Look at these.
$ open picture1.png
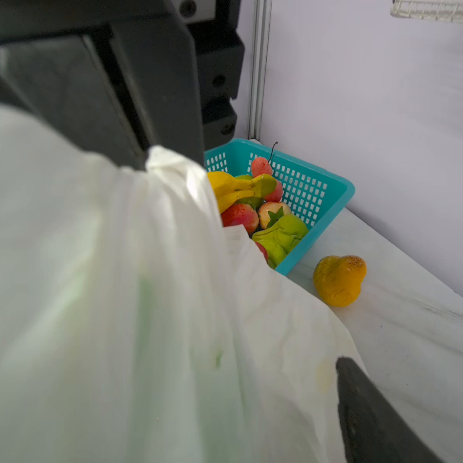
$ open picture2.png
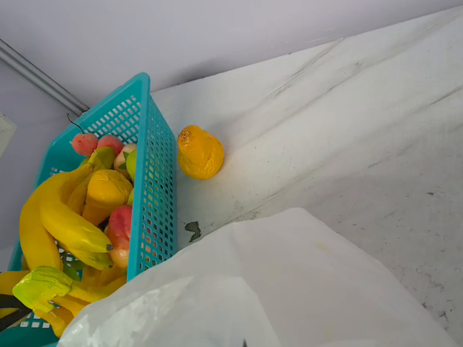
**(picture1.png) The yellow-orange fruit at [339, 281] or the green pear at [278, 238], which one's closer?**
yellow-orange fruit

